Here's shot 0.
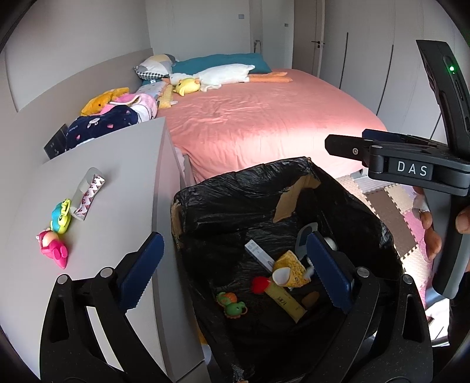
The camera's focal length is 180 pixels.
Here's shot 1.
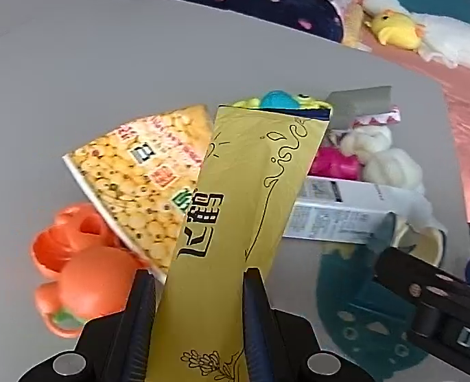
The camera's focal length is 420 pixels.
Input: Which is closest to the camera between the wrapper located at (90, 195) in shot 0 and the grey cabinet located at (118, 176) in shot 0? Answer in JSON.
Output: {"value": "wrapper"}
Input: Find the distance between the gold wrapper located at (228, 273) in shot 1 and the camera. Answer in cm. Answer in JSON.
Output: {"value_cm": 12.9}
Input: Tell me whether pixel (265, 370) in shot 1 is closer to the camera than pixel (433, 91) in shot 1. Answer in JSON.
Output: {"value": true}
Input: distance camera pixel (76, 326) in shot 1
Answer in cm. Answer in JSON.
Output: {"value_cm": 16.3}
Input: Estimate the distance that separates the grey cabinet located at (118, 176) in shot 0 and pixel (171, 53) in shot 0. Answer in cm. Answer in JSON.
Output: {"value_cm": 276.8}
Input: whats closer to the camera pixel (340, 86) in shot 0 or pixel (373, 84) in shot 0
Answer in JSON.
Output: {"value": "pixel (373, 84) in shot 0"}
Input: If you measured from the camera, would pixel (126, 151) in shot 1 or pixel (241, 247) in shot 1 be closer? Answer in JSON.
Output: {"value": "pixel (241, 247) in shot 1"}
